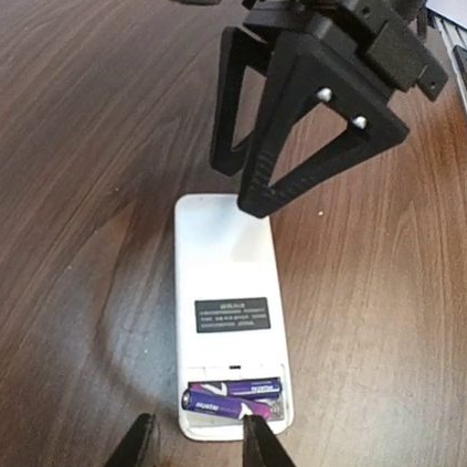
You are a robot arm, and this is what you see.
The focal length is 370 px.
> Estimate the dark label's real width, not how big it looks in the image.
Somewhere near 1.5 centimetres.
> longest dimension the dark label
Approximately 3.6 centimetres.
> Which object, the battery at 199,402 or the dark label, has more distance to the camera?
The dark label is further.
